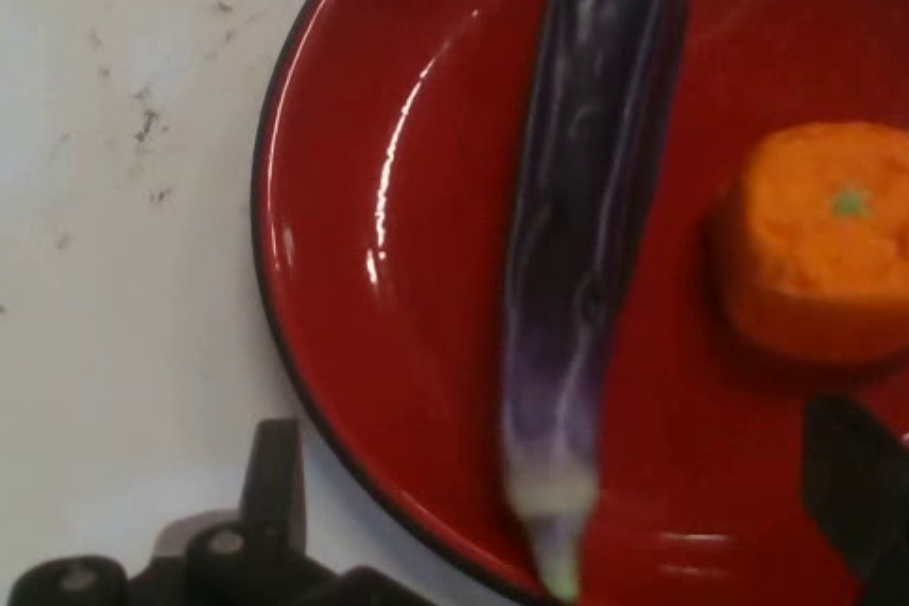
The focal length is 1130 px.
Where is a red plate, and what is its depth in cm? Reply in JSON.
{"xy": [375, 175], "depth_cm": 35.1}
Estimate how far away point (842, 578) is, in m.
0.283
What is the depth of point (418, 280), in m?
0.341
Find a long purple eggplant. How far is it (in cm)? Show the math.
Position in the image: (591, 194)
Edge pixels: (512, 224), (638, 248)
Size in pixels = sqrt((638 - 512)**2 + (248 - 224)**2) = 128 px
True size ~ 3.5 cm
Depth = focal length * true size / size in pixels = 1130 * 3.5 / 128 = 30.9 cm
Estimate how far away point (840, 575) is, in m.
0.284
